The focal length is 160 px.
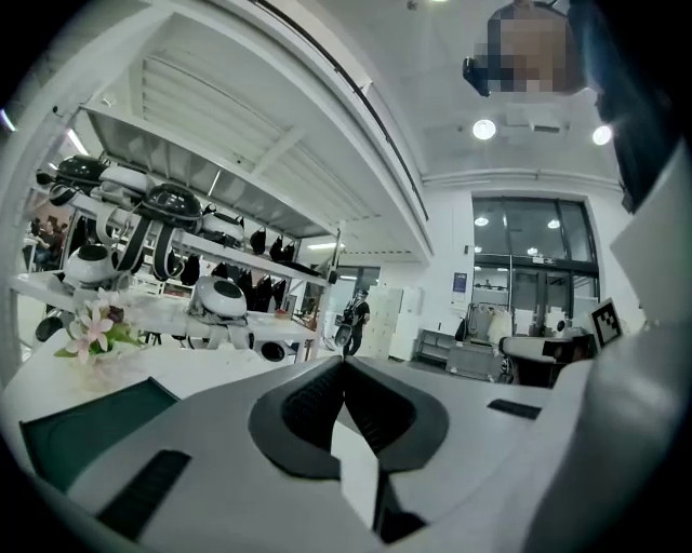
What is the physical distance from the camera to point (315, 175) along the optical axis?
78.67 inches

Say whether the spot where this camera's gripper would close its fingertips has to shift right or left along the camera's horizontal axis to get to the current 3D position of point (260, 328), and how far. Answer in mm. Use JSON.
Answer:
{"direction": "left", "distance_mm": 513}

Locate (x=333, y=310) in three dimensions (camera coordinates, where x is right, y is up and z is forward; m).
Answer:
(-0.228, -1.027, 5.002)

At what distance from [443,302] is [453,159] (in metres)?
3.550

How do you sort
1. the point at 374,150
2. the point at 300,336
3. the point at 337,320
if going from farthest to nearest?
1. the point at 337,320
2. the point at 374,150
3. the point at 300,336

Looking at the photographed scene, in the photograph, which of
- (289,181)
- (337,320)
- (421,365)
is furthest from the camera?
(337,320)

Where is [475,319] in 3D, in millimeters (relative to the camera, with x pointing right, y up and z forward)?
(2823, -879, 2826)

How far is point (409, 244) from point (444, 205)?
1.996 meters

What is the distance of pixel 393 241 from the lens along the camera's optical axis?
11.689 feet

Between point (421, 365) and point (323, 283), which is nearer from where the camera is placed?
point (323, 283)

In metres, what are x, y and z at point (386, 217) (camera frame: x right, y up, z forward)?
(0.698, 0.919, 2.372)

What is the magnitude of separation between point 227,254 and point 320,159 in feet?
5.445

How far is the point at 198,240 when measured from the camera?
585mm

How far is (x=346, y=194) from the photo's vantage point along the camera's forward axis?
2.324 metres

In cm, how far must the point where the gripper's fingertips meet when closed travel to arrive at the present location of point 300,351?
198.0

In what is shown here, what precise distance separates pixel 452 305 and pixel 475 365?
1.349 meters

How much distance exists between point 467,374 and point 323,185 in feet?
13.407

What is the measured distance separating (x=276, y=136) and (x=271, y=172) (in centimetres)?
70.3

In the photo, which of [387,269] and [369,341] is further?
[387,269]

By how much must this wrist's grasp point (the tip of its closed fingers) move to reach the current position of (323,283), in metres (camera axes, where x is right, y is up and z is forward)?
(-0.136, 0.008, 1.107)

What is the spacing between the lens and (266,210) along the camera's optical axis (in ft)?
3.594

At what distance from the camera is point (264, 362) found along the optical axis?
526 mm

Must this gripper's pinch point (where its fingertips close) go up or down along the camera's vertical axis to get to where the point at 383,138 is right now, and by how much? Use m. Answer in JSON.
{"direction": "up", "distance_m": 1.497}

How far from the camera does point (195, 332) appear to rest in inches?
23.24

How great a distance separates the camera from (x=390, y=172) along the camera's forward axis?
168.7 cm

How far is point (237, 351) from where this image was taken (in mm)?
540
